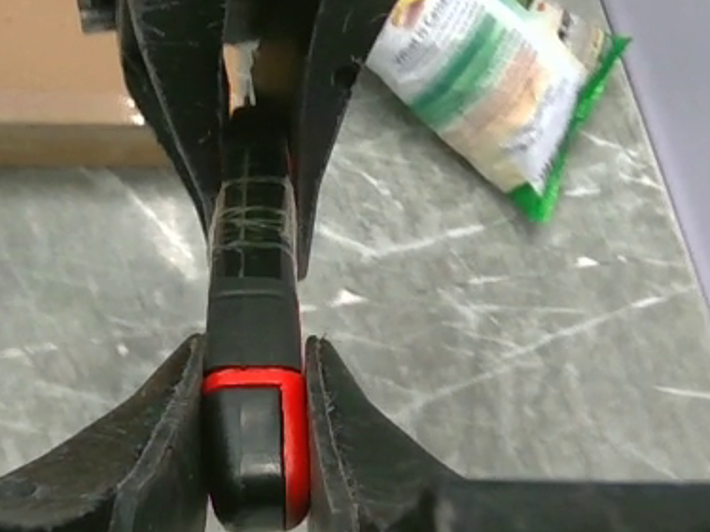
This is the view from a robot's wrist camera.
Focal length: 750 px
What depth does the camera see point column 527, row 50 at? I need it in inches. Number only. 21.2
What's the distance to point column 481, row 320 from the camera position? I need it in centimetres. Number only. 56.5
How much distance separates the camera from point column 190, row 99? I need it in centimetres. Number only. 18.5
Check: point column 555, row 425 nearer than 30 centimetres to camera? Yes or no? No.
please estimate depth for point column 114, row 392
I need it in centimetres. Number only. 48.1
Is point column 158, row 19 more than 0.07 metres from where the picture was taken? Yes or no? Yes.
